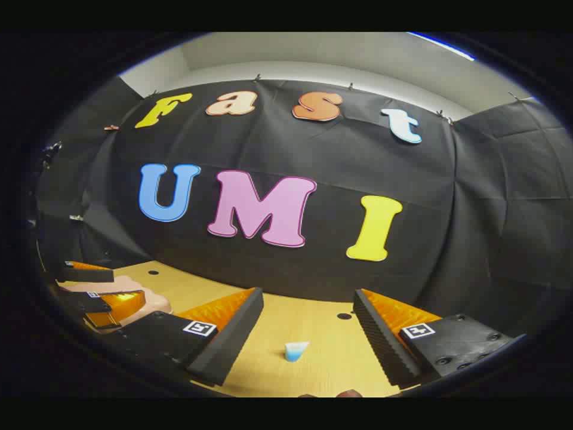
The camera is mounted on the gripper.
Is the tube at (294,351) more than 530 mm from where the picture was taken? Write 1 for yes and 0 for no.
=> 0
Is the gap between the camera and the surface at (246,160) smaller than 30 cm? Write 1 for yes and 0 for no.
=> 0
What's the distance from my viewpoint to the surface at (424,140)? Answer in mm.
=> 556 mm.
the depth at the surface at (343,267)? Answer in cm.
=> 63.5 cm.
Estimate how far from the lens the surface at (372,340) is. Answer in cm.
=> 7.3 cm.
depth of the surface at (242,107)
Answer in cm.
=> 63.9 cm.
